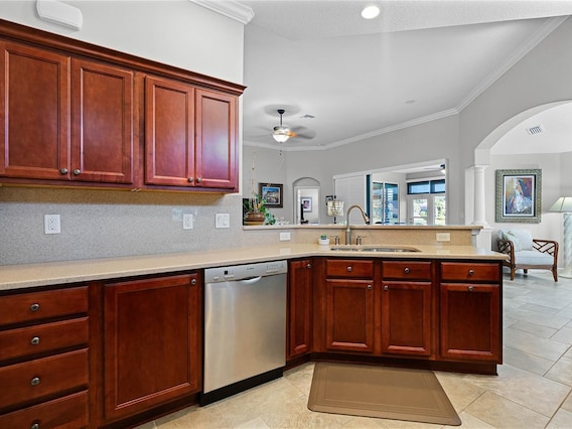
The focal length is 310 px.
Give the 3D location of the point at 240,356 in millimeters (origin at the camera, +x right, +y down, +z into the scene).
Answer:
(-304, 960, 2093)

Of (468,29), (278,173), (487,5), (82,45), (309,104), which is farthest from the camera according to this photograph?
(278,173)

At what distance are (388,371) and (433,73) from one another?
3.67 metres

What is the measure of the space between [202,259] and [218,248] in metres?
0.58

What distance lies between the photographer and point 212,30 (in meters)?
2.57

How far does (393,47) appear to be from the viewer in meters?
3.39

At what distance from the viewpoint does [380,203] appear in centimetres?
879

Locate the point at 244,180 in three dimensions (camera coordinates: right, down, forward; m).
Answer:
(-1.05, -0.86, 7.91)

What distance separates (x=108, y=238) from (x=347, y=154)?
20.8 ft

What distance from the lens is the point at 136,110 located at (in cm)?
206

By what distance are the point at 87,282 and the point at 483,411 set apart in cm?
240

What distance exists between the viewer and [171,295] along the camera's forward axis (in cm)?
184

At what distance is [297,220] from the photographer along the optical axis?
845 centimetres

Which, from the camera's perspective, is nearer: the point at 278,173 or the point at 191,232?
the point at 191,232

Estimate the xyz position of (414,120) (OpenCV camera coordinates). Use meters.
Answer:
(2.52, -1.84, 5.92)

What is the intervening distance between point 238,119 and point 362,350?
2.09m

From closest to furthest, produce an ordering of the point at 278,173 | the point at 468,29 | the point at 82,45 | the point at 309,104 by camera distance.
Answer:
1. the point at 82,45
2. the point at 468,29
3. the point at 309,104
4. the point at 278,173

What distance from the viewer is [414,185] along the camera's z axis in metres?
9.93

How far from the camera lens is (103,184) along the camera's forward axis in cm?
199

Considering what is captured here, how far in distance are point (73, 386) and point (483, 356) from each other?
2.61 meters

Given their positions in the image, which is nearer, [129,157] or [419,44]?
[129,157]

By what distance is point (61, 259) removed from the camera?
6.79ft

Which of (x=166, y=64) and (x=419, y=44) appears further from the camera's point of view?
(x=419, y=44)
